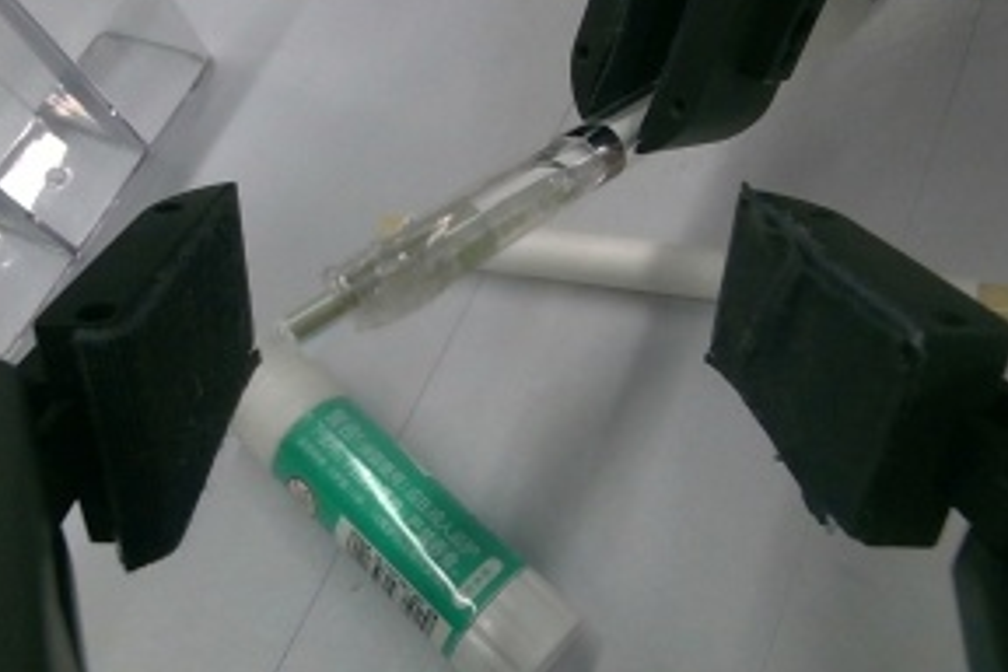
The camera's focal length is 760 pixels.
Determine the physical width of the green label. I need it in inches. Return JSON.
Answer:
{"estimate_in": 1}
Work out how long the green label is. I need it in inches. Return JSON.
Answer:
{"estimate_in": 2}
